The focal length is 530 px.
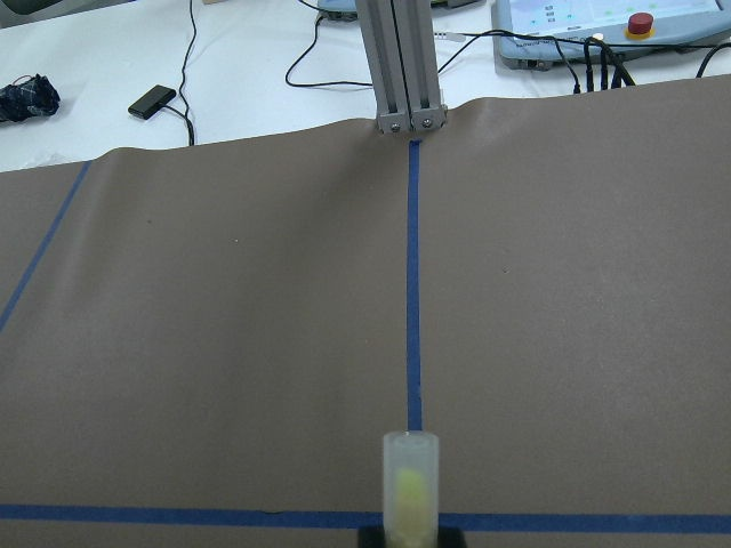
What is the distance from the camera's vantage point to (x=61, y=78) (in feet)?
3.374

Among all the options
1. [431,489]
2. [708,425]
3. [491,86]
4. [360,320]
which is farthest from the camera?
[491,86]

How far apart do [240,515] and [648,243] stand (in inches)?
14.17

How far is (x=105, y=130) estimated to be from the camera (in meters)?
0.880

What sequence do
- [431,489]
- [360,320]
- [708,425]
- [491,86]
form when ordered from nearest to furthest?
[431,489]
[708,425]
[360,320]
[491,86]

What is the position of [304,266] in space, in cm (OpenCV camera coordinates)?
(-5.5, -0.5, 47.0)

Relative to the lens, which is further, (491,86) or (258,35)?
(258,35)

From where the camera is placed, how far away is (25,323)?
1.640 feet

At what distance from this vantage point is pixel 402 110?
525mm

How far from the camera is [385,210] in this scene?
489 millimetres

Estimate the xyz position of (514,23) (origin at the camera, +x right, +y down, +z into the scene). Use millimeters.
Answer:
(216, -362, 764)

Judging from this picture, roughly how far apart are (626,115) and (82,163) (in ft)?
1.995

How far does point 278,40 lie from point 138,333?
2.197 ft

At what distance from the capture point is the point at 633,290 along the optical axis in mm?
389

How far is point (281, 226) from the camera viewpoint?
50.5cm

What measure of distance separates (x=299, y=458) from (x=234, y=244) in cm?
22.3

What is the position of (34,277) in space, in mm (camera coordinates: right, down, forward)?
(-337, 6, 536)

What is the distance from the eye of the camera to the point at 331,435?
37.1 cm

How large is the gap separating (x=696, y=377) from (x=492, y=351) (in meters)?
0.130

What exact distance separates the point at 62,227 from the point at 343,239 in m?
0.326

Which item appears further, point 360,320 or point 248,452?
point 360,320

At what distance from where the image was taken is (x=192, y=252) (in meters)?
0.510

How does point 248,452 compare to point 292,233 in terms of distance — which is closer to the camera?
point 248,452
